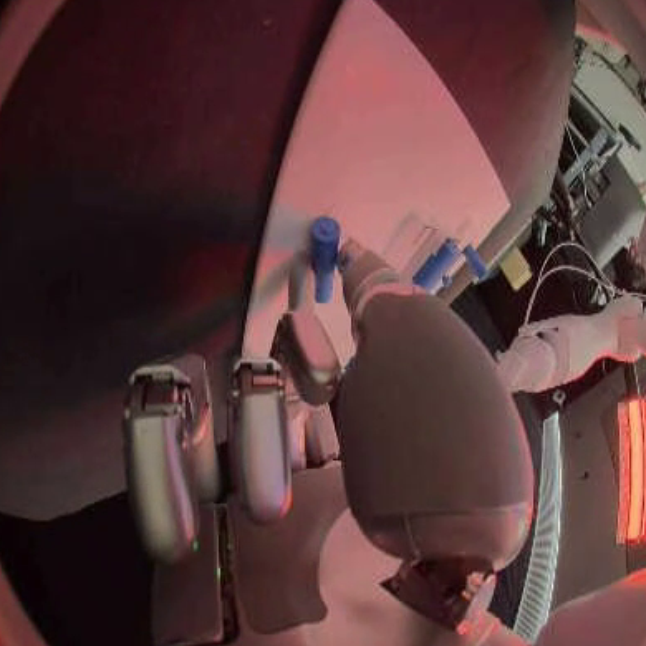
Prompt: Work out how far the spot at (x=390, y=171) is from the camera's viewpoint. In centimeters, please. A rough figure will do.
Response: 11 cm

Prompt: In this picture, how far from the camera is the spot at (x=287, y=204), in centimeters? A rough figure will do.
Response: 9 cm

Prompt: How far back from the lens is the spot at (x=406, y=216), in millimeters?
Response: 148 mm

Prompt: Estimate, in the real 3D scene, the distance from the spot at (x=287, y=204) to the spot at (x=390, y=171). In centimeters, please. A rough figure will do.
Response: 6 cm

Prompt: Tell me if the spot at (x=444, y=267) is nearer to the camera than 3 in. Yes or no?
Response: No

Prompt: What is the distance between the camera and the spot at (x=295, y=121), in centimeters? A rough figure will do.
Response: 7 cm

